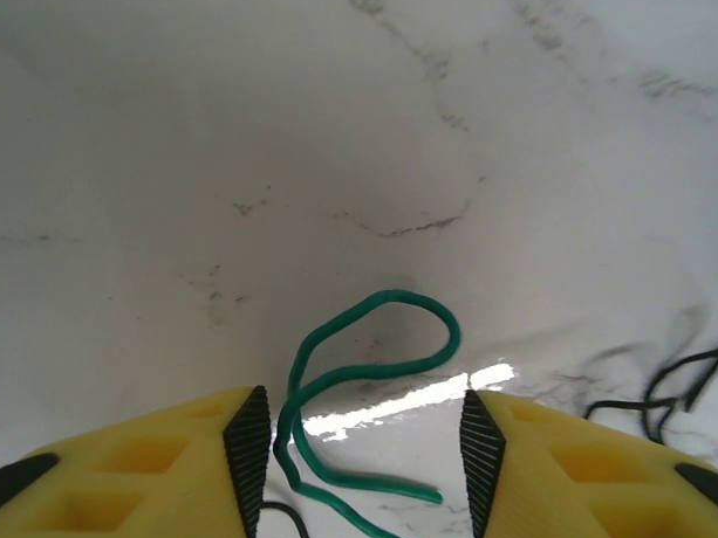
Can you estimate how far the spot at pixel 341,271 is from the spot at pixel 250,474? Measure in centimeters. Digits only.
4.4
Along the viewing direction, how far away is the spot at pixel 614,68? Measure in centimeters. Digits only.
10.3
how much further back is the spot at pixel 549,332 compared to the spot at pixel 250,474
Measure in centimeters. Digits only.
3.2
Looking at this photo, what's the depth of the spot at pixel 91,117? Measure in centimeters. Digits only.
8.5
Is the spot at pixel 480,30 less than 4 cm out from the lens? Return a boolean.
false
Estimate the camera's range to the spot at pixel 341,271. Measure in centimeters. Digits only.
10.0
Give me the direct distance from the spot at pixel 91,117 to the spot at pixel 614,68. Measure in centimeters. Digits only.
11.1
